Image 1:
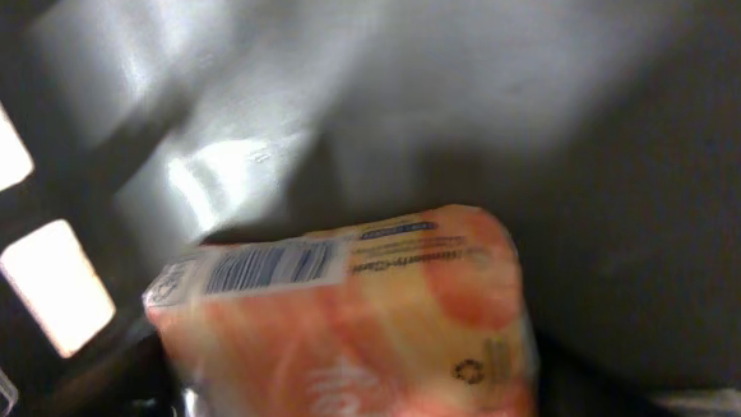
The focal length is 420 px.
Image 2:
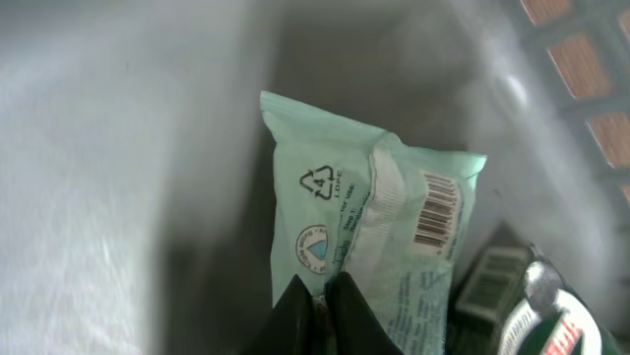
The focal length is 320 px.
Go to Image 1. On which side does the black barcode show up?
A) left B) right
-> A
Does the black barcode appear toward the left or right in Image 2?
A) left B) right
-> B
